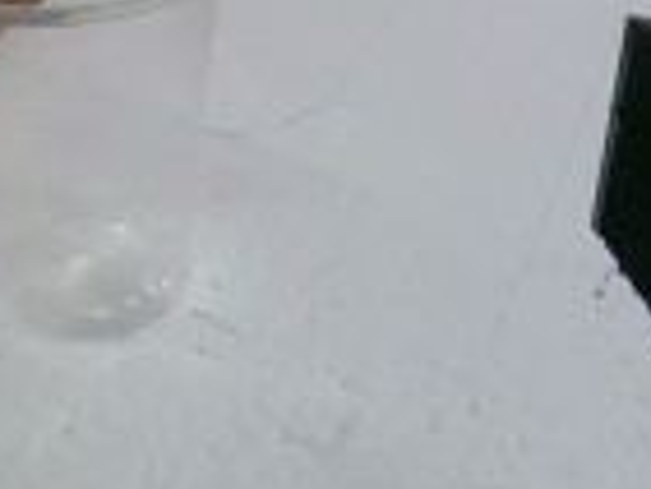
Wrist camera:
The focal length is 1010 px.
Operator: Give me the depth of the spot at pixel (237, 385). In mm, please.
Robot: 227mm
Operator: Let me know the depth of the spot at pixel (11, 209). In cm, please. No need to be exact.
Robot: 20cm
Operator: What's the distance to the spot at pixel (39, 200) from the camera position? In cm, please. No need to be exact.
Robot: 20cm
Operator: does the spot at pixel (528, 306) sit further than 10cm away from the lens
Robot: Yes
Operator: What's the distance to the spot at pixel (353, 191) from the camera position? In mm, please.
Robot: 279mm
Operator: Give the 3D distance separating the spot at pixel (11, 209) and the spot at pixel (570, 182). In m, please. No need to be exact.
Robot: 0.16m
